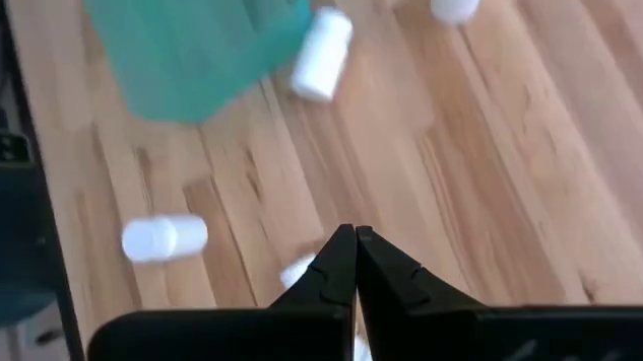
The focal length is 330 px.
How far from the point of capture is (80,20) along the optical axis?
0.41m

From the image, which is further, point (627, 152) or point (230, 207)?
point (230, 207)

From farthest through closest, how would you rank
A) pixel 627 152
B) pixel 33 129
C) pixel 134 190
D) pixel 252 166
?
pixel 33 129
pixel 134 190
pixel 252 166
pixel 627 152

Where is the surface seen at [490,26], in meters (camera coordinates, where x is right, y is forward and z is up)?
(0.143, 0.275, 0.131)

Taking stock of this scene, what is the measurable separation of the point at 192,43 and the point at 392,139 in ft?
0.80

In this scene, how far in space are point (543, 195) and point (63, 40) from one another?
56.0 centimetres

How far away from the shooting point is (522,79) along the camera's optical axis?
10.44 inches

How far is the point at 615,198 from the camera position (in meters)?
0.24

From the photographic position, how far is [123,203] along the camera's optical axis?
0.38m

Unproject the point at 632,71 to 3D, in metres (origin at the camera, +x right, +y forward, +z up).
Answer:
(0.235, 0.243, 0.083)

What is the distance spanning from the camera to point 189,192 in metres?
0.35

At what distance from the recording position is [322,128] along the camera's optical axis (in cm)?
31.4

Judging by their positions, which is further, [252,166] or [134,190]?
[134,190]

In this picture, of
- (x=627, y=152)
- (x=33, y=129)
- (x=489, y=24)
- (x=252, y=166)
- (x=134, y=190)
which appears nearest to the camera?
(x=627, y=152)

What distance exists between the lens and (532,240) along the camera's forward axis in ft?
0.85

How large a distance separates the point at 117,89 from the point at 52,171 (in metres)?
0.14

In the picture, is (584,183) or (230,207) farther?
(230,207)

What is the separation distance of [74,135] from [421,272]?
466 millimetres

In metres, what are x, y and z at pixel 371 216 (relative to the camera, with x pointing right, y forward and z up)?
(0.045, 0.296, -0.032)

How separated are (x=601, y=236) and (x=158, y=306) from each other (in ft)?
1.36

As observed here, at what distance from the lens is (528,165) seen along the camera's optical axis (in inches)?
10.26

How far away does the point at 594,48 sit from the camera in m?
0.25

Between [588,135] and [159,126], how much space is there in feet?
1.32
